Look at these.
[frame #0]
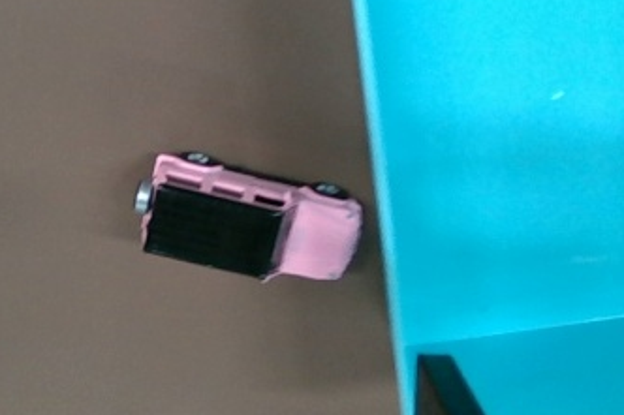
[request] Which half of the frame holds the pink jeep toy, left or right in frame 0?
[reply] left
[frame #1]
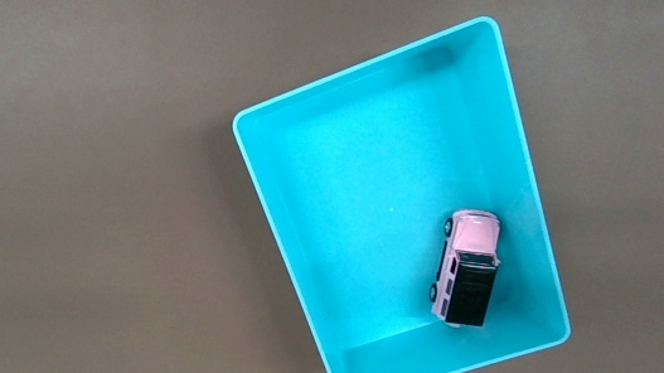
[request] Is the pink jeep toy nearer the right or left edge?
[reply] right
